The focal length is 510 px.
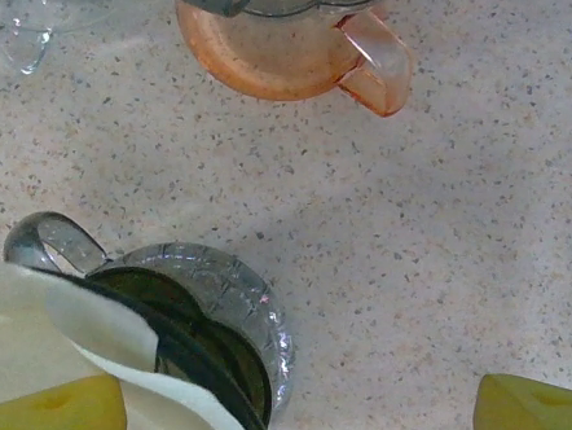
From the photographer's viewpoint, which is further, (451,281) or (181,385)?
(451,281)

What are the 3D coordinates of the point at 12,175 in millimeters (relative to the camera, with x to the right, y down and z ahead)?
(-138, -20, 255)

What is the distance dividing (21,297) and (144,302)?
80mm

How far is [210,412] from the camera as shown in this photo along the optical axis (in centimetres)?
7.6

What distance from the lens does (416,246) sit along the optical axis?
0.260 metres

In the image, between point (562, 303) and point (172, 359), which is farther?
point (562, 303)

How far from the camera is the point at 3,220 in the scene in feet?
0.834

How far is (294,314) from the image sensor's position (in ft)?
0.842

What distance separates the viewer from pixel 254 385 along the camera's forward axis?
0.501ft

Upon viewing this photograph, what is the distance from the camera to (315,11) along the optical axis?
0.172 meters

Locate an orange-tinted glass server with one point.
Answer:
[278,57]

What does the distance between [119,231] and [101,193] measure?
21 millimetres

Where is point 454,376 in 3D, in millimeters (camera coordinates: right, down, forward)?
(86, 82, 258)

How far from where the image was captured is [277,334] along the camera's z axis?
0.247 m

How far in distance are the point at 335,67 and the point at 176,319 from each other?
14.8cm

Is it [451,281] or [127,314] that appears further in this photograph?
[451,281]

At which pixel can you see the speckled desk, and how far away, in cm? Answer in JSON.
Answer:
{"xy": [523, 222], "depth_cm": 26.3}

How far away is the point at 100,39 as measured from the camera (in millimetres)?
260

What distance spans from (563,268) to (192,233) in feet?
0.635
